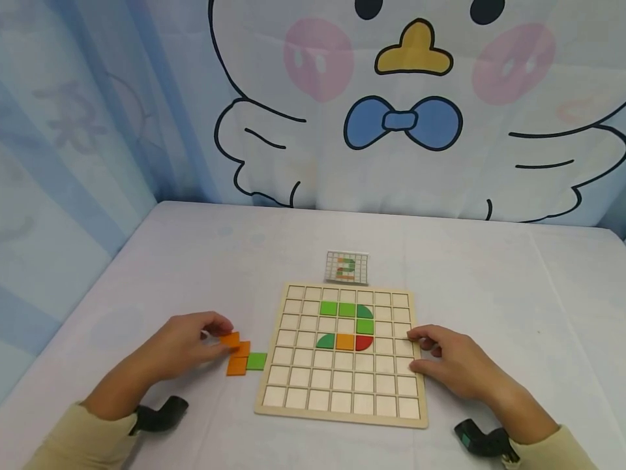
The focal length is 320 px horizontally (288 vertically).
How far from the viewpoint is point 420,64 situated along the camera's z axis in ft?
1.599

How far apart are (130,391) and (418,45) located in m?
0.629

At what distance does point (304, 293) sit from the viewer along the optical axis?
0.541 meters

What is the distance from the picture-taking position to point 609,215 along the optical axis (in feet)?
2.021

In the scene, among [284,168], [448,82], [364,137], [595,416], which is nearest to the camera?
[595,416]

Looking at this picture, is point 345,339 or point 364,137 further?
point 364,137

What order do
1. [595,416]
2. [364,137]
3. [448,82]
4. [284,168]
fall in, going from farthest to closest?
[284,168], [364,137], [448,82], [595,416]

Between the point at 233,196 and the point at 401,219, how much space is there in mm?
373

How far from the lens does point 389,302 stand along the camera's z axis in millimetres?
523

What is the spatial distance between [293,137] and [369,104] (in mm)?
162

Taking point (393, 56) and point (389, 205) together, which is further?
point (389, 205)

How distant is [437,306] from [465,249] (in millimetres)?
169

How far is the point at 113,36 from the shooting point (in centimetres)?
51.5

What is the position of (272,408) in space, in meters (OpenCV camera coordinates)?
(-0.052, 0.249, 0.413)

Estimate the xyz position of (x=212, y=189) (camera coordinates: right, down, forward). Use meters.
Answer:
(-0.218, -0.109, 0.705)

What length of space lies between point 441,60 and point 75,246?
658 millimetres

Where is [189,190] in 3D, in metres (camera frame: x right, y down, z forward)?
(-0.284, -0.112, 0.753)

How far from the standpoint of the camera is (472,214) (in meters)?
0.671

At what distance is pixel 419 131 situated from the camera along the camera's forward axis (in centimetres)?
56.9

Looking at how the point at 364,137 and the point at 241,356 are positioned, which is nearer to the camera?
the point at 241,356

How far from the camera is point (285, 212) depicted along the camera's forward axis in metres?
0.701

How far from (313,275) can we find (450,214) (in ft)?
1.140

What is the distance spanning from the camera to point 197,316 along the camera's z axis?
42.7 centimetres
